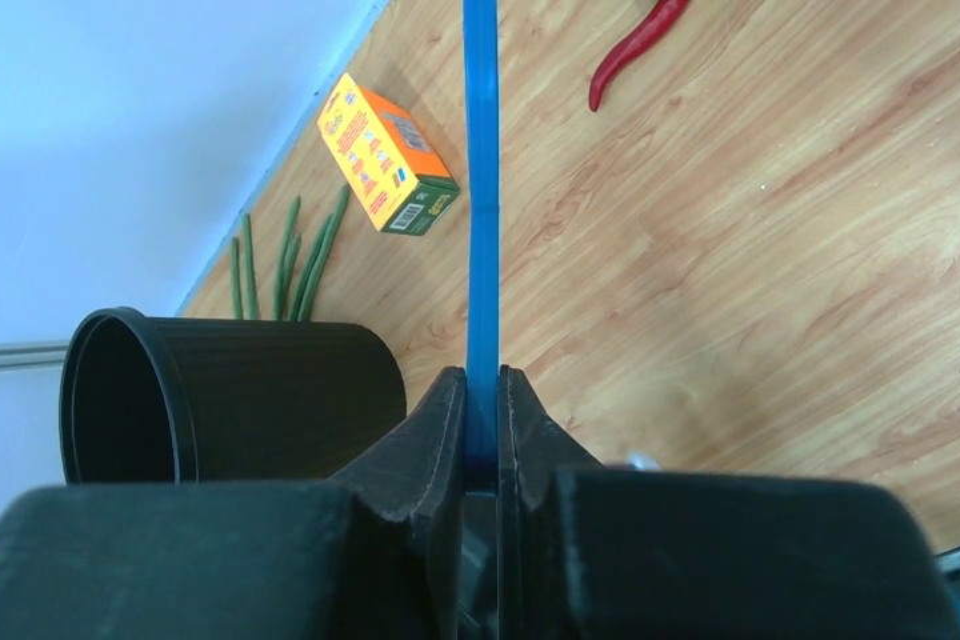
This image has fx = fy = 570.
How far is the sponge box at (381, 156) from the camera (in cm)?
60.4
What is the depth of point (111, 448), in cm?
57.9
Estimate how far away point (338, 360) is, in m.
0.59
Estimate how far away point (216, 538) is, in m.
0.03
